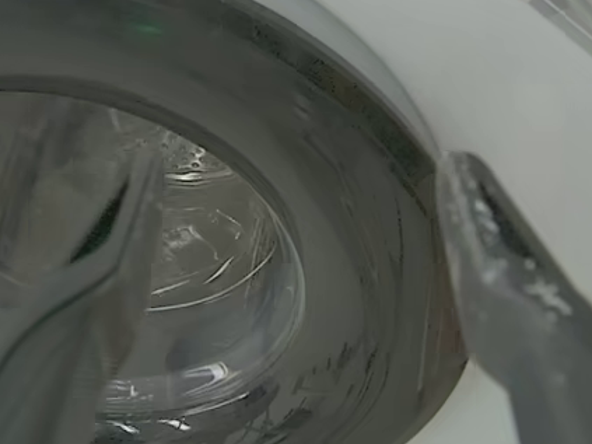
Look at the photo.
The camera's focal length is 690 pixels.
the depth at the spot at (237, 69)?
30.5 cm.
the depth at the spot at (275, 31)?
29.1 cm.
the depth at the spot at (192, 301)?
55.2 cm.
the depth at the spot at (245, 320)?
53.0 cm.
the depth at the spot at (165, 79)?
31.9 cm.
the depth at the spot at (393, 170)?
33.7 cm.
